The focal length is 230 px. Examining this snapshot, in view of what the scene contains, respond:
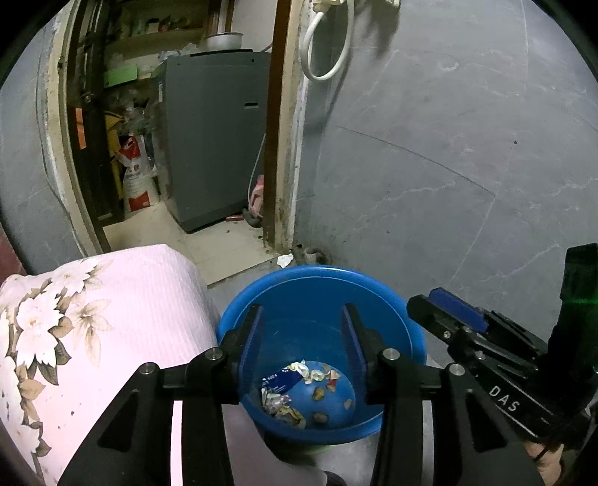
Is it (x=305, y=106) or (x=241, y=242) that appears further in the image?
(x=241, y=242)

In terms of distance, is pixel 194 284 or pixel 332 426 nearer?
pixel 194 284

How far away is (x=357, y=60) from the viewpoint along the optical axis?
499mm

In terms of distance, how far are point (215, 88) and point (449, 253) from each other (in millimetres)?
1036

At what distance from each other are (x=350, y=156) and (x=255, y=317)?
0.700 metres

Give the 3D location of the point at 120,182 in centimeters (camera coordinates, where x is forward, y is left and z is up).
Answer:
(107.2, 113.8, 44.0)

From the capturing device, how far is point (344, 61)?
1.747ft

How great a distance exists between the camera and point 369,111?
562mm

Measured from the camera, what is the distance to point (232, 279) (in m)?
0.888

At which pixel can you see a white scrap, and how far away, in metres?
(284, 260), 0.966 metres

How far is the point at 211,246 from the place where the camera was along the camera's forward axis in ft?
3.351

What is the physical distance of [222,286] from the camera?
2.799 ft

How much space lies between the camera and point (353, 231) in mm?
804

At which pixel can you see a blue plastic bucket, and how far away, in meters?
(389,318), 0.317 meters

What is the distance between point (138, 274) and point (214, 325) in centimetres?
11.1

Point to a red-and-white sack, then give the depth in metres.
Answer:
[138,172], 1.106 metres

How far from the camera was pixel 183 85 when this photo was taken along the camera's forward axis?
631mm

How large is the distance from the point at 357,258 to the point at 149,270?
0.731 metres

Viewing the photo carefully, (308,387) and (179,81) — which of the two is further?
(179,81)

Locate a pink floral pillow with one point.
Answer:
(93, 318)

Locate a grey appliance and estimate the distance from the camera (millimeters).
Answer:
(216, 135), 862 millimeters

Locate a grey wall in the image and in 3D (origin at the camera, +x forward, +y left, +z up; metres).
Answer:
(448, 131), at (0.411, -0.358, 0.291)

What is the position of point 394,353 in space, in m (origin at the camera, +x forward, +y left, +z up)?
(0.073, -0.035, -0.037)
